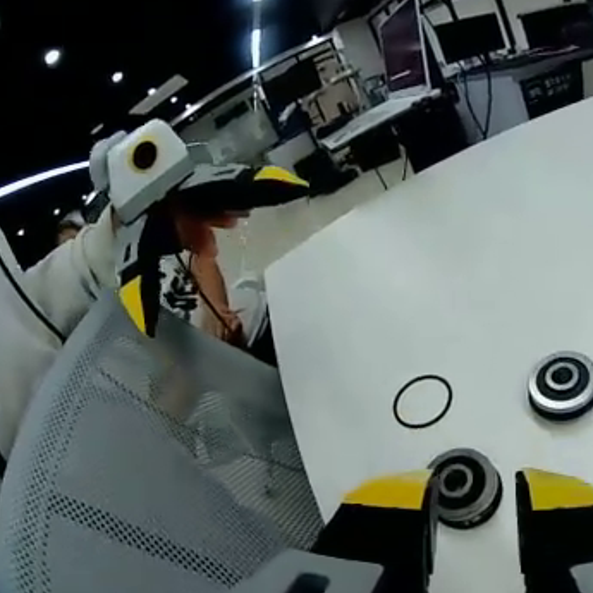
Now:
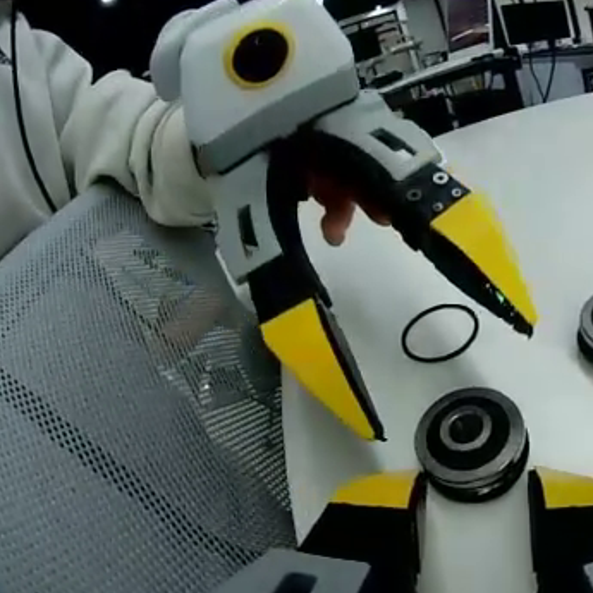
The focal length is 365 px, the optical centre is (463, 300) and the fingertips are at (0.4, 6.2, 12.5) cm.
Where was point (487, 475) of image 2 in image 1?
[472, 512]
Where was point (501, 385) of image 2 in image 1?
[474, 443]
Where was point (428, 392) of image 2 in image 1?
[422, 452]
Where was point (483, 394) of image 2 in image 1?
[464, 453]
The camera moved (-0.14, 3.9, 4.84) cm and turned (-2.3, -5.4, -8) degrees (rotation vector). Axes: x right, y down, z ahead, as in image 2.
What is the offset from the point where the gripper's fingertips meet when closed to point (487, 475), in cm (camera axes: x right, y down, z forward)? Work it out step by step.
In image 1: (472, 512)
Lens distortion: too large to triangulate
Depth ≈ 11.3 cm
Right of the camera ≈ 0.8 cm
Down from the camera ≈ 5.9 cm
Offset = (right, down, depth) − fingertips = (0.8, 5.9, 11.3) − (0.4, 6.2, 12.5) = (0.4, -0.3, -1.2) cm
Between the fingers? yes
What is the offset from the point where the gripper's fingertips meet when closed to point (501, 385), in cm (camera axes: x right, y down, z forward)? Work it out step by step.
In image 1: (474, 443)
Lens distortion: too large to triangulate
Depth ≈ 16.1 cm
Right of the camera = (x − centre x) × depth ÷ focal length = (501 − 463) × 16.1 ÷ 365 = 1.7 cm
Down from the camera = (y − centre y) × depth ÷ focal length = (385 − 300) × 16.1 ÷ 365 = 3.7 cm
Offset = (right, down, depth) − fingertips = (1.7, 3.7, 16.1) − (0.4, 6.2, 12.5) = (1.3, -2.5, 3.6) cm
Between the fingers? no
